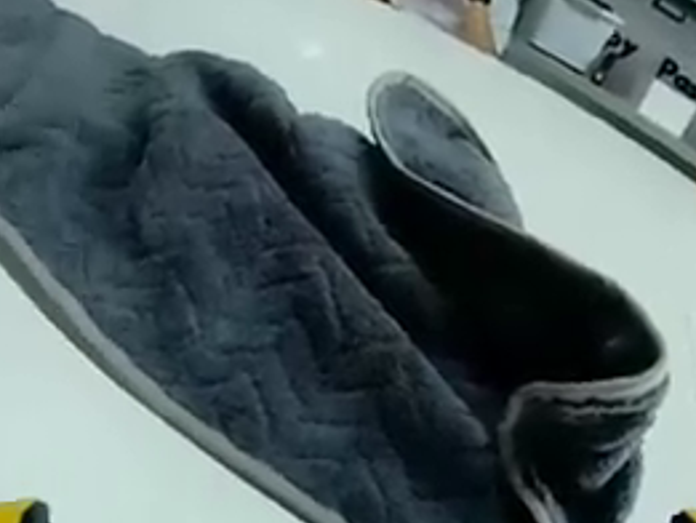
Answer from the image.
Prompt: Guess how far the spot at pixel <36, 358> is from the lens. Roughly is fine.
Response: about 18 centimetres

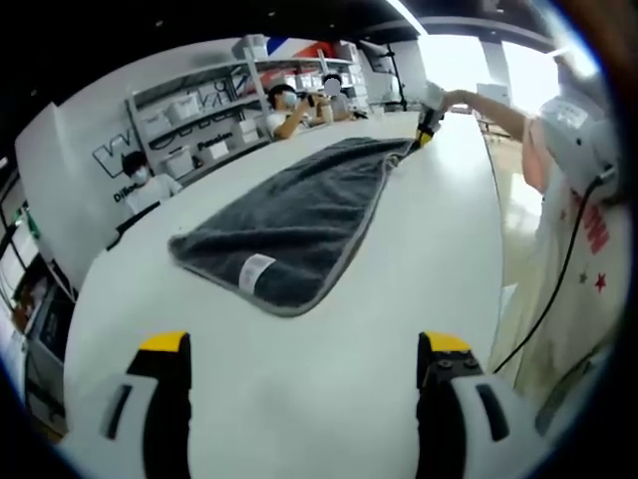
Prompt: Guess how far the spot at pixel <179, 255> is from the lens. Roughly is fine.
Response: about 32 centimetres

